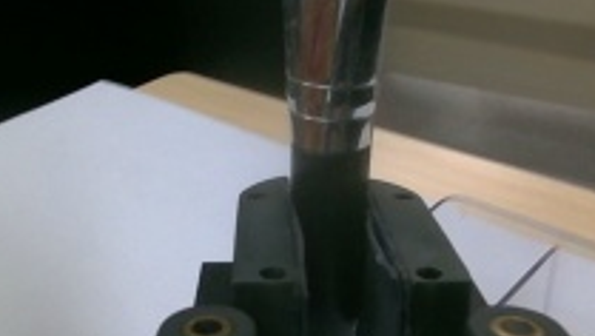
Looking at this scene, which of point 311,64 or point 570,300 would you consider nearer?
point 311,64

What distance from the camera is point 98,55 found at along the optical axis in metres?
1.025

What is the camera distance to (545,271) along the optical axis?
0.348 m

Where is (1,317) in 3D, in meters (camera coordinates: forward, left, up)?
(0.351, 0.174, -0.088)

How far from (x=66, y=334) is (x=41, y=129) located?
0.975ft

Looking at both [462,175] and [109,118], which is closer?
[462,175]

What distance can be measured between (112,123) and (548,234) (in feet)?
1.264

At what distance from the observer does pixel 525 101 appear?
149.5 centimetres

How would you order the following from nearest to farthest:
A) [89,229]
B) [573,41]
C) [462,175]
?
[89,229] < [462,175] < [573,41]

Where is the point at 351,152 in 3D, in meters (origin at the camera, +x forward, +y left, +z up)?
(0.079, -0.007, 0.002)

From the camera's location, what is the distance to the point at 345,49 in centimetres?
7.2

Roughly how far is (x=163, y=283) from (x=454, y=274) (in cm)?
31.4

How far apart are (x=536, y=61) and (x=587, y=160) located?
0.264 m

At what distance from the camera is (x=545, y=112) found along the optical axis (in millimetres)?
1480

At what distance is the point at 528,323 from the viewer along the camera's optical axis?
0.071m

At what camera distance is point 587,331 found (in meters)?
0.308

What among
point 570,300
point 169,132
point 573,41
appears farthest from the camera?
point 573,41

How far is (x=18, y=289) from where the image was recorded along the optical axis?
37.2 centimetres

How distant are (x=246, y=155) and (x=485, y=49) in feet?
3.770

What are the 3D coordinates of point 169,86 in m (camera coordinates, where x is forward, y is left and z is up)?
(0.703, 0.147, 0.092)

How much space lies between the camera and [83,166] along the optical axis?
0.504 meters

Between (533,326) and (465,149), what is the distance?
1654mm
